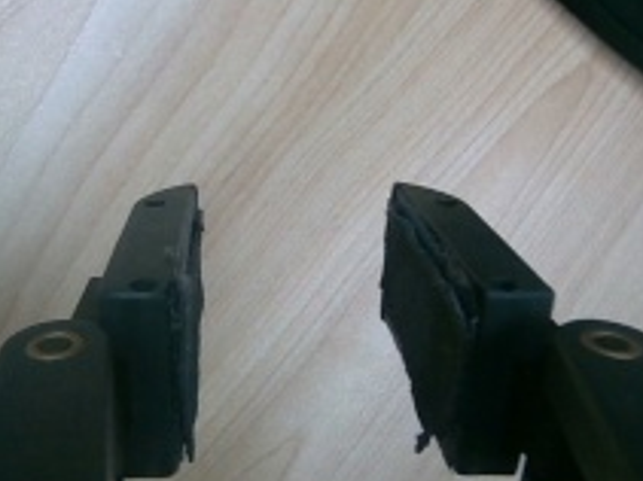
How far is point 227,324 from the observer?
18.0 cm

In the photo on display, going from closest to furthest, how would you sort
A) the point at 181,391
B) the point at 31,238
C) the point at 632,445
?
the point at 632,445
the point at 181,391
the point at 31,238

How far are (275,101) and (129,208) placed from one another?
52 millimetres

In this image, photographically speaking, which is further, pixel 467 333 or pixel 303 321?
pixel 303 321

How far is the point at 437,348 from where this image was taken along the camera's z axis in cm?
9.2

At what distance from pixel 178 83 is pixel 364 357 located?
9.3 cm

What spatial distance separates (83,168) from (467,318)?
0.129 metres

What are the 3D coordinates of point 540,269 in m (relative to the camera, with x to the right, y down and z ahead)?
(0.063, 0.009, 0.201)

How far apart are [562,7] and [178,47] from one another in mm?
118

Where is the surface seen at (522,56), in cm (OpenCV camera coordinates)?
(6.0, -5.6, 20.8)

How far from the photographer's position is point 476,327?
0.082 metres

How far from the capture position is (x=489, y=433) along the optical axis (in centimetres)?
8.6

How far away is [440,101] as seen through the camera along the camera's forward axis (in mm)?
201

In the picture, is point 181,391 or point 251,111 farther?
point 251,111

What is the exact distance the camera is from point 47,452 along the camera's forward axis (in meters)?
0.058

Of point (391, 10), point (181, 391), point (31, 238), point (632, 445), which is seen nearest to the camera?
point (632, 445)

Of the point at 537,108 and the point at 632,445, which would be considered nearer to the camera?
the point at 632,445

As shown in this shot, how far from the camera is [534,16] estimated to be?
21.1 cm

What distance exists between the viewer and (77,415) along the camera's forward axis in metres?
0.063

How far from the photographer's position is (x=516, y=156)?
0.204 metres

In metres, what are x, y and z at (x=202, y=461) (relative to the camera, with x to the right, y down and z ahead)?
(-0.032, 0.059, 0.174)

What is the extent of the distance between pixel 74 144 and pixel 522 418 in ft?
0.458

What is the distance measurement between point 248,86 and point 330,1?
3.6 centimetres
